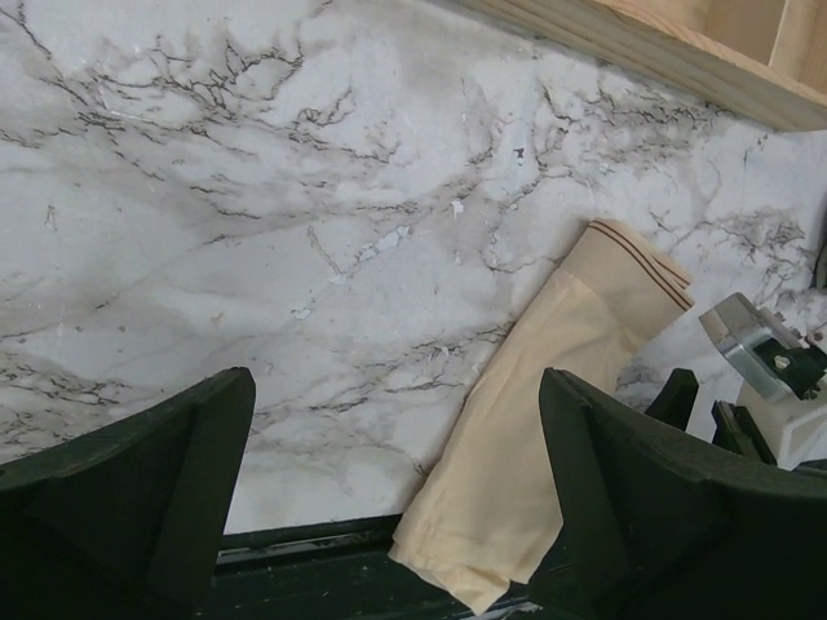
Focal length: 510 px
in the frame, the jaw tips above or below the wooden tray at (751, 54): below
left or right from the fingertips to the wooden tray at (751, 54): right
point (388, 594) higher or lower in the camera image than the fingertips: lower
